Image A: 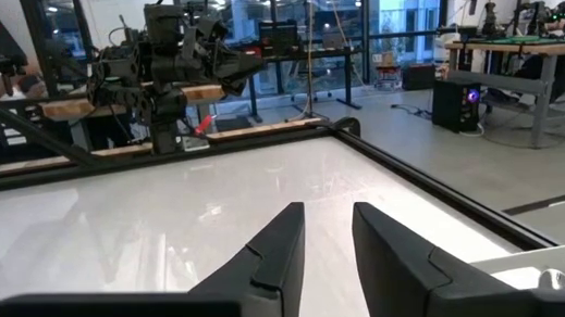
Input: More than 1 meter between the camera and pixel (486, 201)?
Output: yes
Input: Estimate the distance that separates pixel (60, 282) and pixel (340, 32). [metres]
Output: 4.49 meters
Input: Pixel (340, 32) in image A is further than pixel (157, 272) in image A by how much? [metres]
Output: 4.02 meters
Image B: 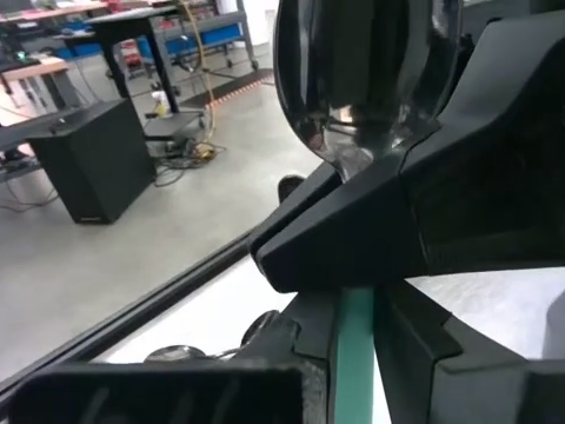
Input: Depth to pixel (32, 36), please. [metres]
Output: 2.62 meters
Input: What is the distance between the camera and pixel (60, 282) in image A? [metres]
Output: 0.39 meters
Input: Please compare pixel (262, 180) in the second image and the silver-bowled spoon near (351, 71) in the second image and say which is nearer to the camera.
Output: the silver-bowled spoon near (351, 71) in the second image
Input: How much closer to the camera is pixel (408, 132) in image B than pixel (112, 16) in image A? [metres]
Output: 3.33 meters
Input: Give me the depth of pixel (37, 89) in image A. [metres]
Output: 1.78 meters
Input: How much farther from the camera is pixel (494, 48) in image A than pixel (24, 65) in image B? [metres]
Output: 0.65 meters
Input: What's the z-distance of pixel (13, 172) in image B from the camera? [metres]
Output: 2.56 meters
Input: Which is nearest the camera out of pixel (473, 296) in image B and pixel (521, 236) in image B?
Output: pixel (521, 236) in image B
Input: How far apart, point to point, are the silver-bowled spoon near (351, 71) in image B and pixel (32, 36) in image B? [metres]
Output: 3.20 meters
